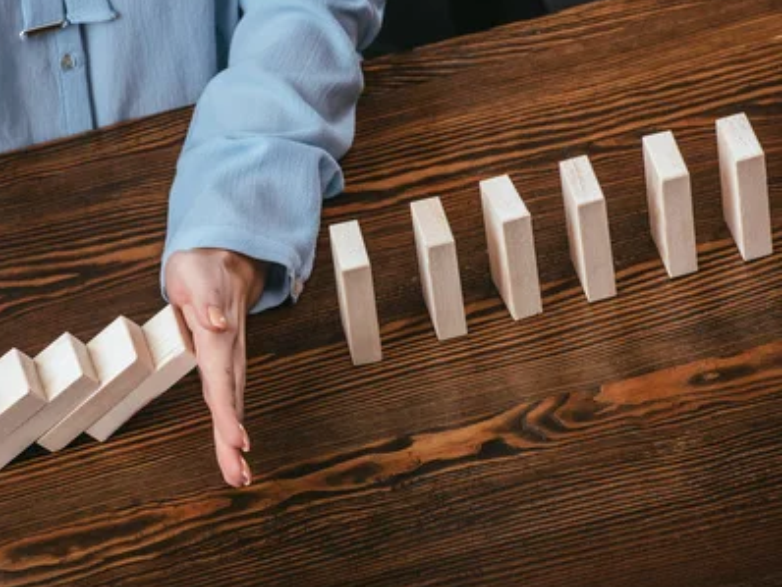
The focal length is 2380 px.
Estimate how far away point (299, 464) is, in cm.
116.0
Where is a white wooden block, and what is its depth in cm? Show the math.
Pixel: (745, 187)
Opposite edges: (733, 116), (755, 258)
Size in pixels = sqrt((755 - 733)^2 + (258 - 116)^2) = 144 px
Real size ≈ 7.2 cm
Depth = focal length * real size / size in pixels = 2380 * 7.2 / 144 = 119.0 cm
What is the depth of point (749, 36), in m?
1.31
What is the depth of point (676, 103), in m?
1.29
